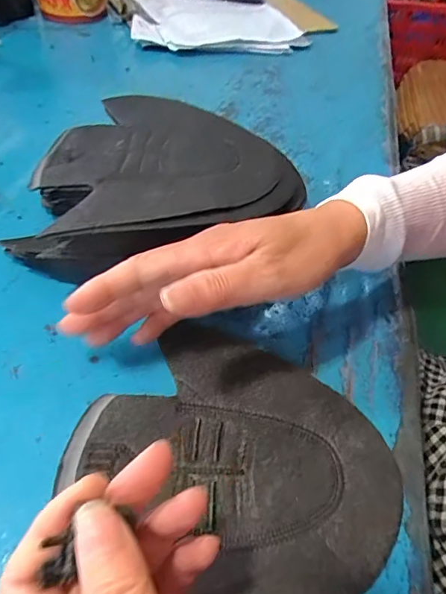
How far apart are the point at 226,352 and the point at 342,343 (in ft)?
0.266

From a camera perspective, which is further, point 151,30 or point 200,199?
point 151,30

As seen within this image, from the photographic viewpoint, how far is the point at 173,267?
240mm

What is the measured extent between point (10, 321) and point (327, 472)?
22.6cm

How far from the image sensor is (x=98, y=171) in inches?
12.63

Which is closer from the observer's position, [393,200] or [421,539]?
[421,539]

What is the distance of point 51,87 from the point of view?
21.97 inches

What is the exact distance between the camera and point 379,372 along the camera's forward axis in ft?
0.954

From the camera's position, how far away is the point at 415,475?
0.803 ft

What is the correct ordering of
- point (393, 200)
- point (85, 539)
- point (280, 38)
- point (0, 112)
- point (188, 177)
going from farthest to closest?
point (280, 38) > point (0, 112) > point (188, 177) > point (393, 200) > point (85, 539)

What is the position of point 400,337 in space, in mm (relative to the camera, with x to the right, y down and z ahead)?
(124, 30, 312)

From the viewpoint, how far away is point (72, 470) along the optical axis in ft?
0.767

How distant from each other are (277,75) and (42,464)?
540mm

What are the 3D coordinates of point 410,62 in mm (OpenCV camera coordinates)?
(517, -636, 1288)

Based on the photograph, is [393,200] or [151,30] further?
[151,30]

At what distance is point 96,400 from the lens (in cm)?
26.5

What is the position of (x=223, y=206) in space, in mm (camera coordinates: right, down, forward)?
(1, -57, 299)

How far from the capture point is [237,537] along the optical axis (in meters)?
0.214

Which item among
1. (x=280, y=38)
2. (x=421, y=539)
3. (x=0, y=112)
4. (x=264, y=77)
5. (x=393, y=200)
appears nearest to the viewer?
(x=421, y=539)

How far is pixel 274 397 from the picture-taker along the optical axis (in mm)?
269

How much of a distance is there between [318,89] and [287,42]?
0.117 m

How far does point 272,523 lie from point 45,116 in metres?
0.472

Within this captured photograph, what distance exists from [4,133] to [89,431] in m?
0.359
